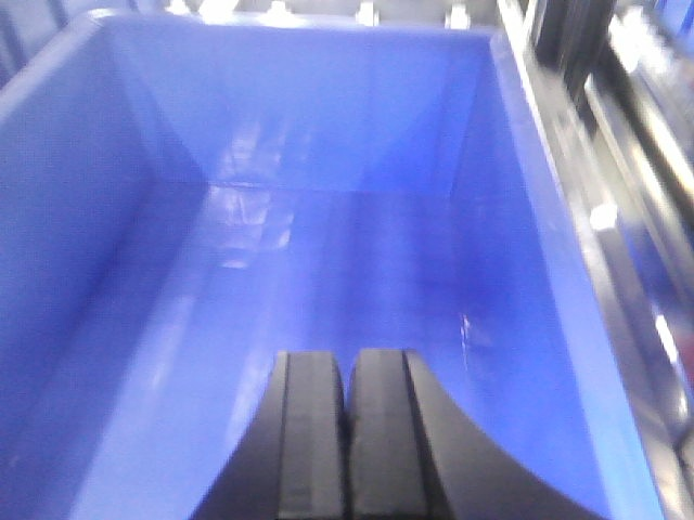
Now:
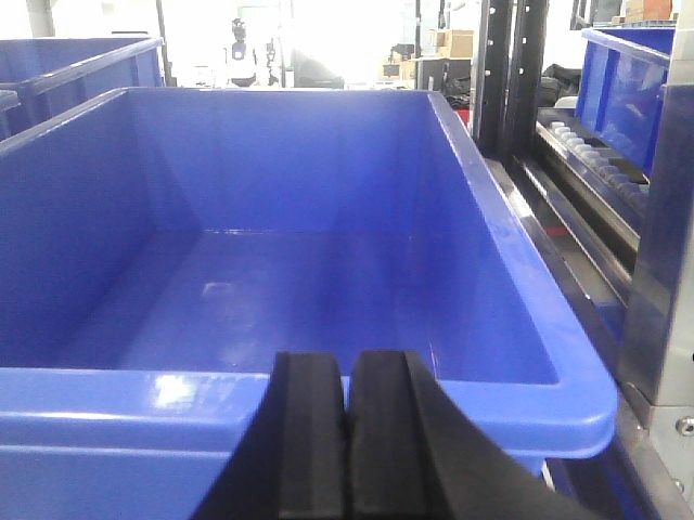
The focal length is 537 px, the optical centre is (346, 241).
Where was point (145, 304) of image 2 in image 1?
[146, 297]
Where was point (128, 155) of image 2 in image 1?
[113, 104]
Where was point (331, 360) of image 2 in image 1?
on the gripper
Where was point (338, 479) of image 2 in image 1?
on the gripper
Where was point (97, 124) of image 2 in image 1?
[67, 80]
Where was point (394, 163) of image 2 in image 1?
[437, 118]
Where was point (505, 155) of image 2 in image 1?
[566, 66]
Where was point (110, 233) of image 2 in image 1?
[99, 209]
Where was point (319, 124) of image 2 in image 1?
[347, 68]
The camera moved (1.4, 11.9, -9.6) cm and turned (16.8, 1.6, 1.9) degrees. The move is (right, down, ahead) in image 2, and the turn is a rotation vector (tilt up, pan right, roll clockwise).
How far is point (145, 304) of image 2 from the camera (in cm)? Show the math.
In image 1: (146, 297)
Lens distortion: small
Without the rotation = (146, 297) rotated by (-16.8, -1.6, -1.9) degrees = (117, 476)
Disparity in y = 476 − 304 = 172 px
Pixels from centre = 476 − 241 = 235 px
Depth = (focal length × move down − pixels from centre × move ahead) / disparity = (537 × 11.9 − 235 × (-9.6)) / 172 = (6390.3 − (-2256)) / 172 = 8646.3 / 172 = 50.3 cm
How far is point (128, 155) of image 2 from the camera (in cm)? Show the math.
In image 1: (113, 104)
Lens distortion: small
Without the rotation = (113, 104) rotated by (-16.8, -1.6, -1.9) degrees = (100, 271)
Disparity in y = 271 − 155 = 116 px
Pixels from centre = 271 − 241 = 30 px
Depth = (focal length × move down − pixels from centre × move ahead) / disparity = (537 × 11.9 − 30 × (-9.6)) / 116 = (6390.3 − (-288)) / 116 = 6678.3 / 116 = 57.6 cm
